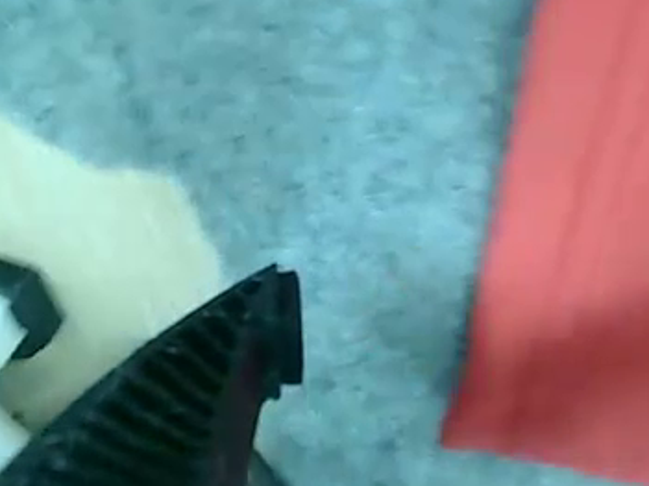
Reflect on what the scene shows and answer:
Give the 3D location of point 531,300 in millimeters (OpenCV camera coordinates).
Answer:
(35, 10, 142)

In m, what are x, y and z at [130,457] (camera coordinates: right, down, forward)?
(-0.021, 0.023, 0.095)

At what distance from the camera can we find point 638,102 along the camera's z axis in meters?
0.12

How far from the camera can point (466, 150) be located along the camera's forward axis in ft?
0.41

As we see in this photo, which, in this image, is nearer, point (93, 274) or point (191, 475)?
point (191, 475)

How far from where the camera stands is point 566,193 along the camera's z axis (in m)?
0.13

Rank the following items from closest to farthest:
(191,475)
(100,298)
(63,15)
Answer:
(191,475) → (63,15) → (100,298)

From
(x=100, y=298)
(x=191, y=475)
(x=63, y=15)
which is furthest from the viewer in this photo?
(x=100, y=298)

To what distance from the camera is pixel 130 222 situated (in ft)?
0.47

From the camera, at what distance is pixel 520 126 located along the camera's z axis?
12.3 centimetres

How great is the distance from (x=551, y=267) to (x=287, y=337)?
45mm

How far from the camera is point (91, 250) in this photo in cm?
14.8

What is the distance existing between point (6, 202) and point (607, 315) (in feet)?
0.34

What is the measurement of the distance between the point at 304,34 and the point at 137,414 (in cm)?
5.6

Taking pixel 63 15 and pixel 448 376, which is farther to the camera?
pixel 448 376

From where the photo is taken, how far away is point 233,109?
12.8cm

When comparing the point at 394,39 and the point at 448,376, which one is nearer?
the point at 394,39

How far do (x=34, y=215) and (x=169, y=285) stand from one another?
0.084 ft

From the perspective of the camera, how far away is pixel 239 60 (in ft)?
0.40

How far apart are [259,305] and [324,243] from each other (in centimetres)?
2.2

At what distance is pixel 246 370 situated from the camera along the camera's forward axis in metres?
0.11

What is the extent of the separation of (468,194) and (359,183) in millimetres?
17

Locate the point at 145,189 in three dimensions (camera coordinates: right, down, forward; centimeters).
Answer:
(-2.9, -0.9, 13.9)
